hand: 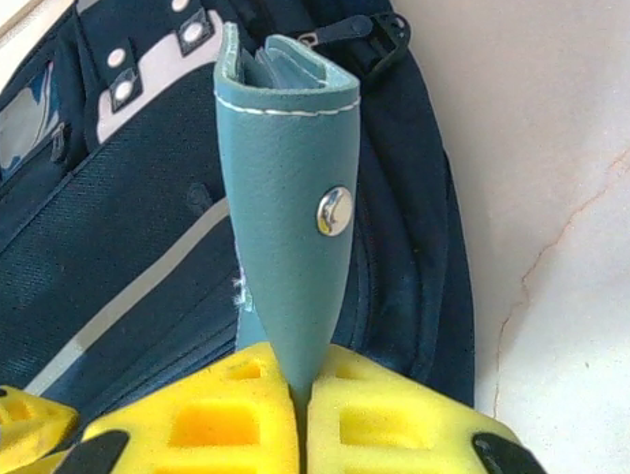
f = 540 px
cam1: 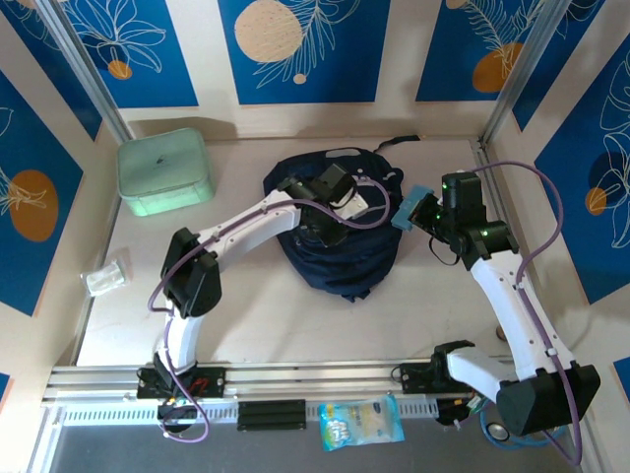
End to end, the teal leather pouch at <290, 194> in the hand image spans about 54mm.
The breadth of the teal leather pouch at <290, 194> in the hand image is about 16mm.
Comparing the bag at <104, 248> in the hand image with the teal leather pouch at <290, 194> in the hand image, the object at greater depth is the bag.
